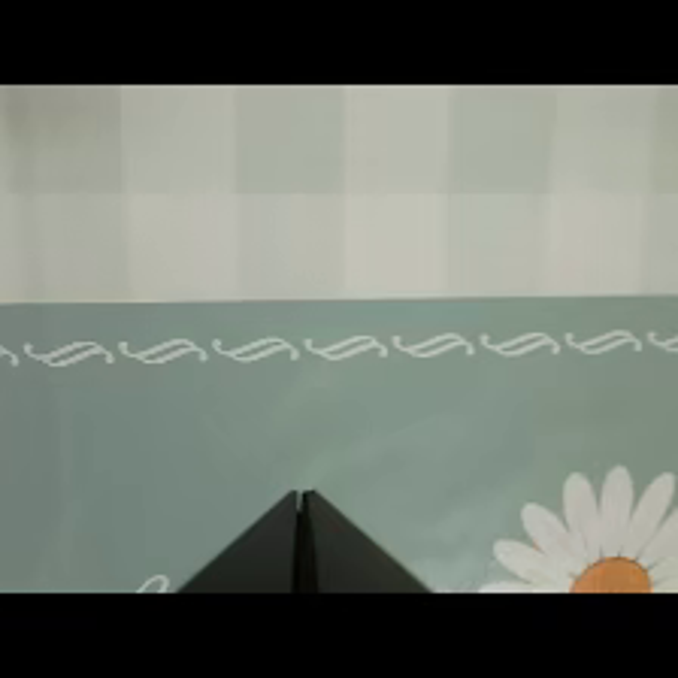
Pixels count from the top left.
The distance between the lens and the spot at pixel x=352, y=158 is 26.1 cm.
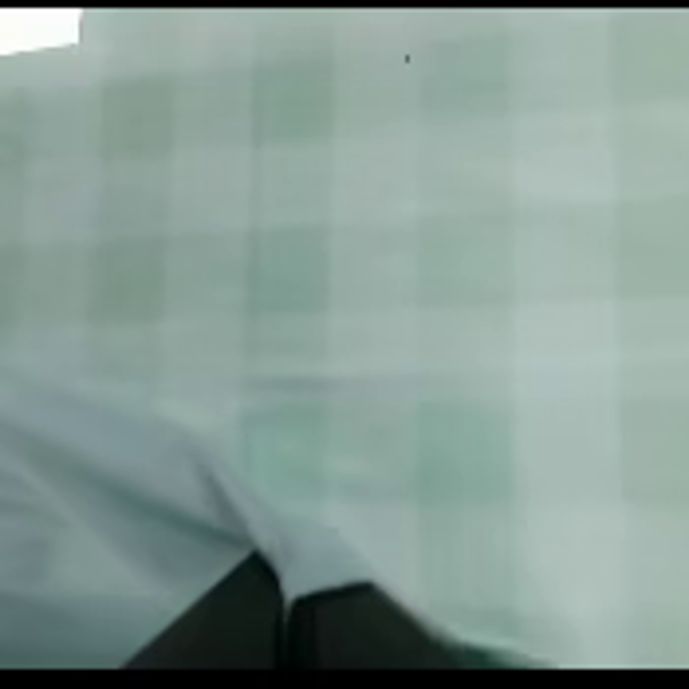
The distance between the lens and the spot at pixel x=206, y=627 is 14.0 cm.
